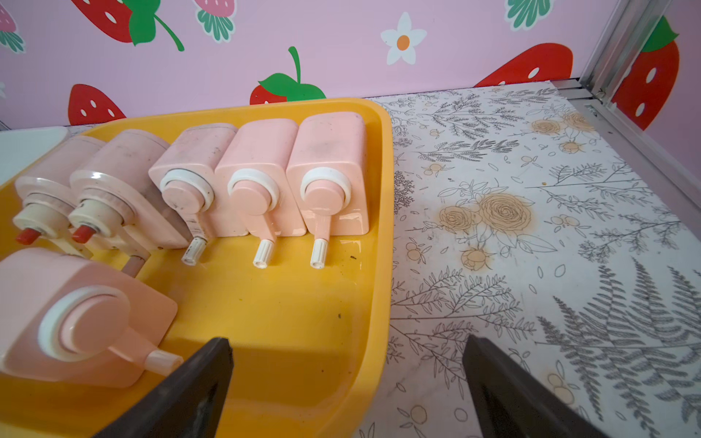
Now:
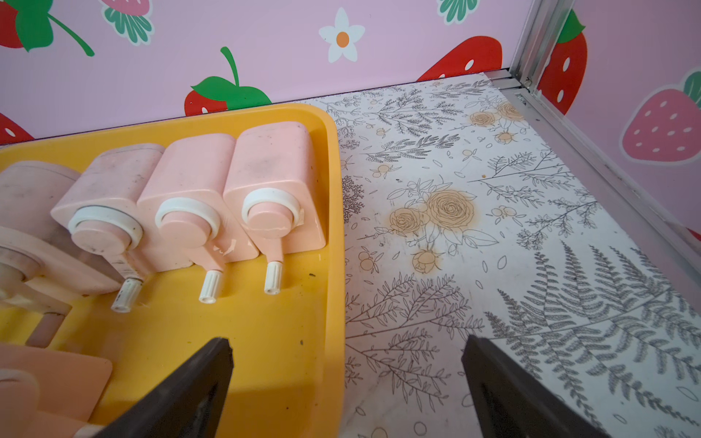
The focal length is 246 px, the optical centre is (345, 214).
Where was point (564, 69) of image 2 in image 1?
[648, 80]
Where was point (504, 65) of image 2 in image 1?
[574, 74]
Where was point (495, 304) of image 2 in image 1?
[550, 310]
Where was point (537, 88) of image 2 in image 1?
[611, 100]
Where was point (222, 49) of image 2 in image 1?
[290, 49]
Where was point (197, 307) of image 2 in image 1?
[249, 271]
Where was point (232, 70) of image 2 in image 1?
[295, 68]
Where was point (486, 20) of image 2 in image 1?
[559, 27]
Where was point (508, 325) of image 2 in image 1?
[563, 333]
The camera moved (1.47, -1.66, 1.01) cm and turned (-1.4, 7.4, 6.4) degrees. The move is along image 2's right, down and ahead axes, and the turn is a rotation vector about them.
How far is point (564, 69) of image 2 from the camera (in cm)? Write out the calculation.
Same point in image 1: (648, 80)
Lens distortion: small, but non-square pixels can throw off triangulation
Depth ≈ 32.9 cm
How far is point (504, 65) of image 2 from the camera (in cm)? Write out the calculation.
Same point in image 1: (574, 74)
Lens distortion: small, but non-square pixels can throw off triangulation
Depth ≈ 38.6 cm
